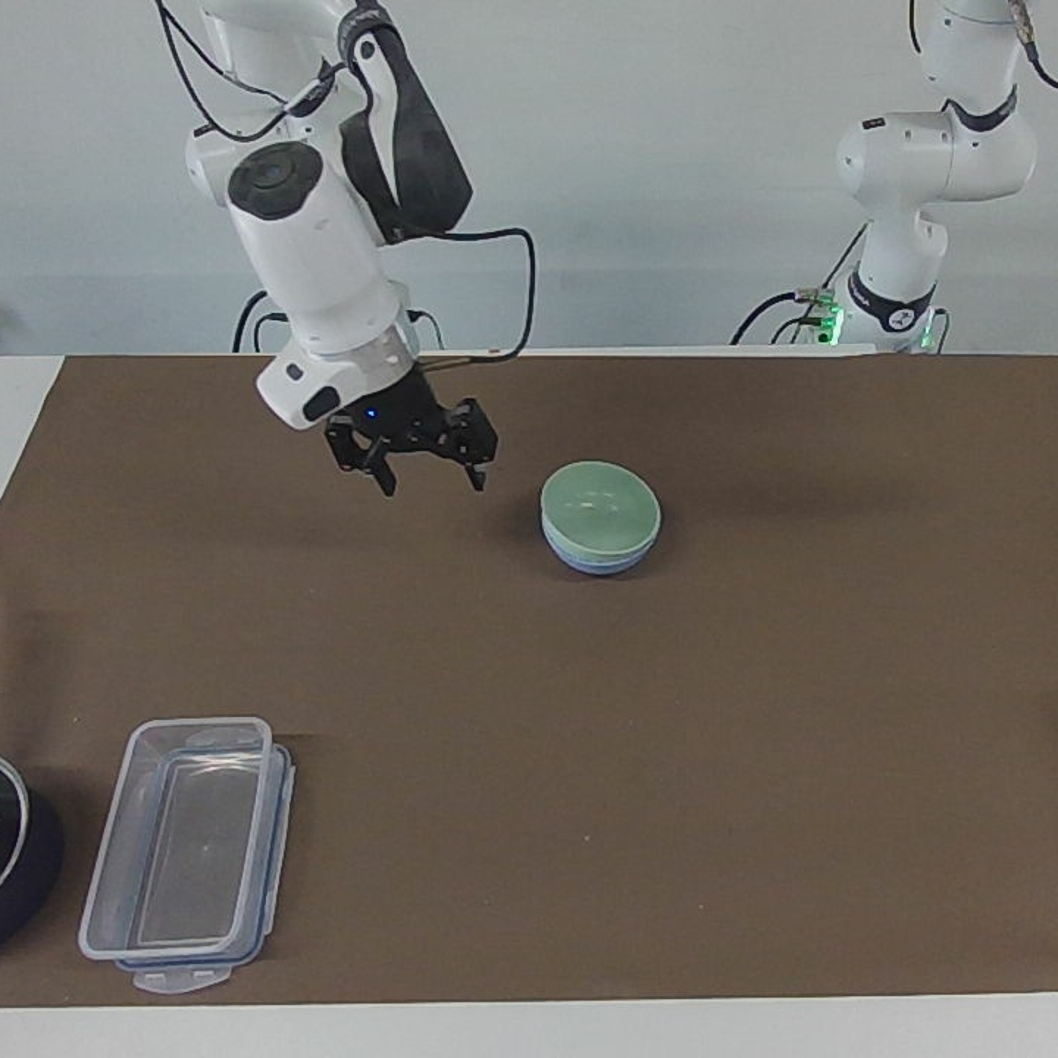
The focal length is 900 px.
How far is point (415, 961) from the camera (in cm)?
80.0
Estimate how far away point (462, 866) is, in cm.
85.0
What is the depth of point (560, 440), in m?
1.164
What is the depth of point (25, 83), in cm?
153.0
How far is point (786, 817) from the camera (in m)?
0.881
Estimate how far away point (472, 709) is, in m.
0.941
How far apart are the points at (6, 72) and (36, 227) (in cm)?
31.8
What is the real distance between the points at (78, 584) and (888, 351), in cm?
112.3
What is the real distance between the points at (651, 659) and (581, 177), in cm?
110.8
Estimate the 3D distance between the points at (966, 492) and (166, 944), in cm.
98.1
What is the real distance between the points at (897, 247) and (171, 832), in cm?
110.8
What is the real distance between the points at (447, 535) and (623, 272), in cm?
103.0
